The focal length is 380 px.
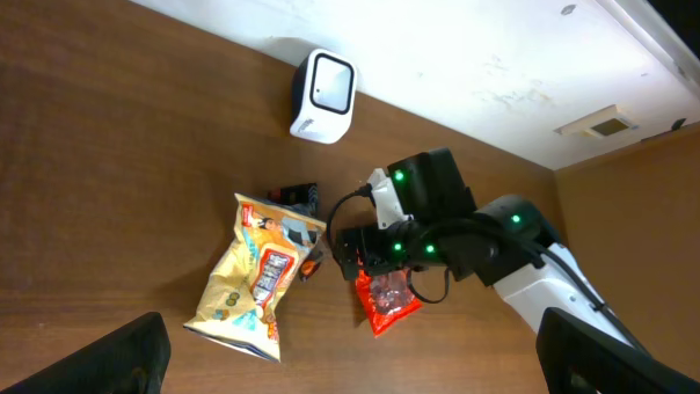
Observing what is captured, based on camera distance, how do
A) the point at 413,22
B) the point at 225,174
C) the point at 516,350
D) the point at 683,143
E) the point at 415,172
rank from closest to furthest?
the point at 415,172, the point at 225,174, the point at 413,22, the point at 516,350, the point at 683,143

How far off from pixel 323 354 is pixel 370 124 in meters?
0.413

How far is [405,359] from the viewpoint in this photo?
603mm

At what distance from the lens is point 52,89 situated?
0.440 m

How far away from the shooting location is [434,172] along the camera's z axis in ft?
1.263

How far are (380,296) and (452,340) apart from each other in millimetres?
210

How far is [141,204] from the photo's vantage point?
1.498ft

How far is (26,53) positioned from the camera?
1.431 ft

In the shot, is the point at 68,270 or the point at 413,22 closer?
the point at 68,270

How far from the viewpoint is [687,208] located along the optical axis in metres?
0.832

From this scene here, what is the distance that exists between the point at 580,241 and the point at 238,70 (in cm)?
96.4

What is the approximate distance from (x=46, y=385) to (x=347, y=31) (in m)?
0.607

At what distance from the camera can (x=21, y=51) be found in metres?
0.434

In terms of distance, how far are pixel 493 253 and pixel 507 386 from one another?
1.716 ft

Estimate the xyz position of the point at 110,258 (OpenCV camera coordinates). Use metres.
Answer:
(-0.267, 0.069, 0.422)

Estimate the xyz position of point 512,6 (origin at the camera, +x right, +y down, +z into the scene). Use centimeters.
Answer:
(24.0, -28.1, 54.6)

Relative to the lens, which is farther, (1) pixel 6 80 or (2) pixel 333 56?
(2) pixel 333 56

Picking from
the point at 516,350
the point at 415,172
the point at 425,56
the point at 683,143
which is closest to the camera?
the point at 415,172

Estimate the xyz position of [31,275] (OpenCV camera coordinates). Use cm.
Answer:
(-32.0, 7.9, 38.0)

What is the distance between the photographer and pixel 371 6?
21.57 inches

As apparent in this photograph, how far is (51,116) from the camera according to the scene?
0.431m

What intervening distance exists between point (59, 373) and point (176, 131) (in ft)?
1.615

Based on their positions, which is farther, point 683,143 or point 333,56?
point 683,143
